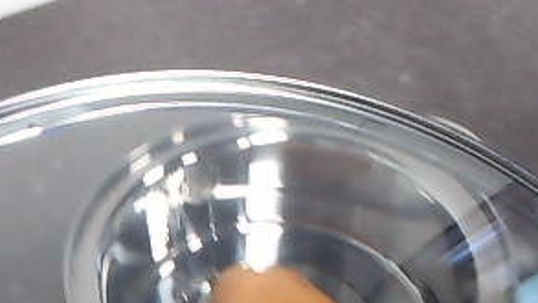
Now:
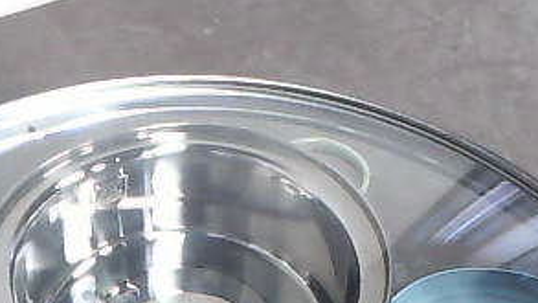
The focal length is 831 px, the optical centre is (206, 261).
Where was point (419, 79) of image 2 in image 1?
[532, 49]
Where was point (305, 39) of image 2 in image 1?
[405, 6]
